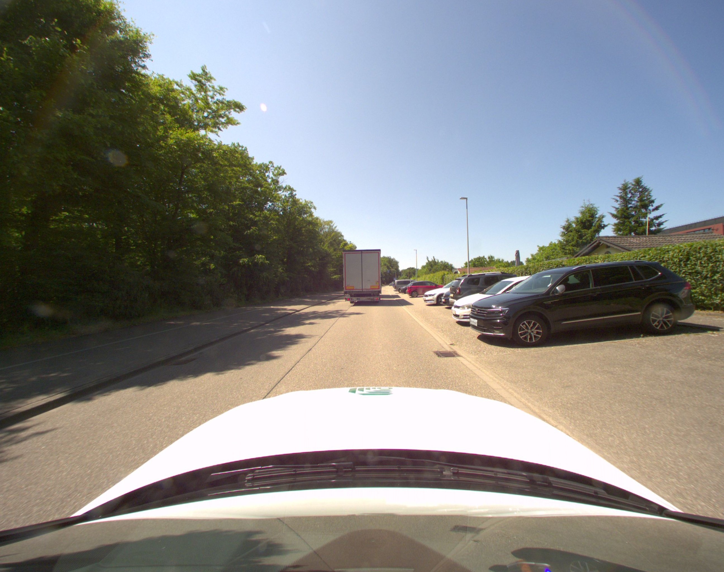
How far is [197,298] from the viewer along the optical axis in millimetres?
15020

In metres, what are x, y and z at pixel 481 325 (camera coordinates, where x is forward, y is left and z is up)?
(6.47, -2.72, -0.97)

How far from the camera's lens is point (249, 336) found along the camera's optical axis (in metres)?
8.45

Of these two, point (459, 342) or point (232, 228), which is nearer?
point (459, 342)

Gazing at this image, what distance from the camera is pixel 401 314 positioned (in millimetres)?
12282

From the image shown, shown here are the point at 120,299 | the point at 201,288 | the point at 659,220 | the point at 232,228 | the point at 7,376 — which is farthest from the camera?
the point at 659,220

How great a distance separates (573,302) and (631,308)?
1266mm

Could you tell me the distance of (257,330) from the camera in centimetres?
980

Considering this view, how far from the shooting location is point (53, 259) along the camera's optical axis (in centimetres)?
852

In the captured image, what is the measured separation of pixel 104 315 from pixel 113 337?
354 cm

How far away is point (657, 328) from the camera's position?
5846 millimetres

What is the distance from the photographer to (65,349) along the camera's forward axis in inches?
257

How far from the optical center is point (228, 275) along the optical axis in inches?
793

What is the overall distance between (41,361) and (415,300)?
18496mm

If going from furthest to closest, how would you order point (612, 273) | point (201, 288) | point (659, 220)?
point (659, 220)
point (201, 288)
point (612, 273)

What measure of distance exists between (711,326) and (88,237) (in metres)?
18.8

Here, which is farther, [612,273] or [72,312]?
[72,312]

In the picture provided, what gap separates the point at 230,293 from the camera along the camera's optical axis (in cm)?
1816

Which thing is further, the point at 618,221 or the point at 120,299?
the point at 618,221

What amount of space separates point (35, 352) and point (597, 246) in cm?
2190

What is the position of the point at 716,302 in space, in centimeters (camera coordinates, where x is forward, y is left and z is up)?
(728, -940, -48)

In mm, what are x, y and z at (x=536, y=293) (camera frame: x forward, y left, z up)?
(6011, -3757, -199)

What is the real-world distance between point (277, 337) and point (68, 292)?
758 centimetres
